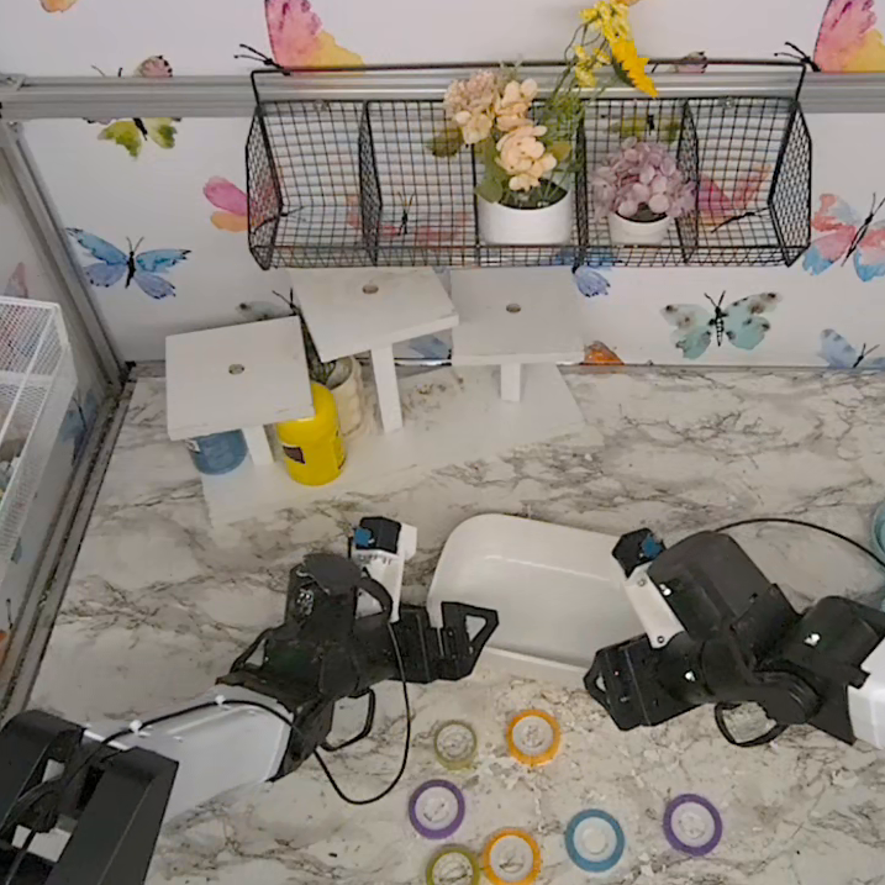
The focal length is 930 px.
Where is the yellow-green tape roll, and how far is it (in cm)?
(454, 873), 83.6 cm
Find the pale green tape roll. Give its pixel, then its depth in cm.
(456, 743), 91.2 cm
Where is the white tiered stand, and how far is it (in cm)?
(252, 383), 101.2 cm
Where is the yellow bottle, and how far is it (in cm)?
(311, 446), 103.4 cm
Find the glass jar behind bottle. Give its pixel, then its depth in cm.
(352, 379), 110.6 cm
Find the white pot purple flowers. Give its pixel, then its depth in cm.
(639, 186), 88.7 cm
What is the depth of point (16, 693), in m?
0.99
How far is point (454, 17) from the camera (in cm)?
90.5
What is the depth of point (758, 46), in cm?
95.0
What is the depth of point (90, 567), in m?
1.05
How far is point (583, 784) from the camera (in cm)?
89.2
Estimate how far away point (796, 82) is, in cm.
93.2
